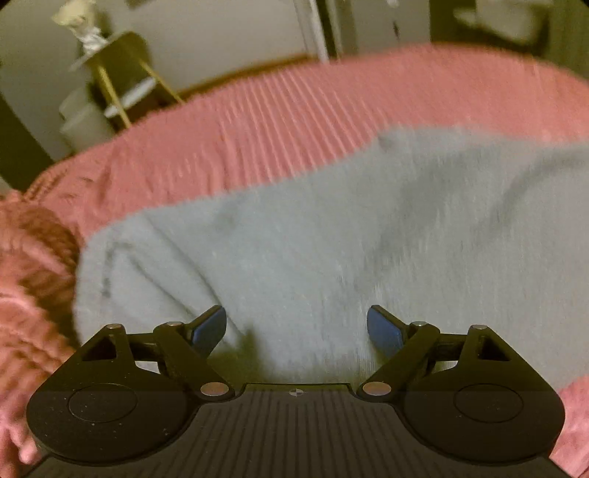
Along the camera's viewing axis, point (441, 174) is 21.1 centimeters out.
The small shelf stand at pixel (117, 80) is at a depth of 120.3 centimeters.
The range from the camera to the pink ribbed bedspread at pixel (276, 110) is 31.6 centimeters.
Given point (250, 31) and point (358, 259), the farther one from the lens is point (250, 31).
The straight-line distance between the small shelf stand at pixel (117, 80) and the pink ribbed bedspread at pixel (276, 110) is 166.1 centimeters.
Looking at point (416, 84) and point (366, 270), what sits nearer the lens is point (366, 270).
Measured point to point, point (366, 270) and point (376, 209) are 5.3 centimeters apart.
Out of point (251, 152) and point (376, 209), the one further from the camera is point (251, 152).
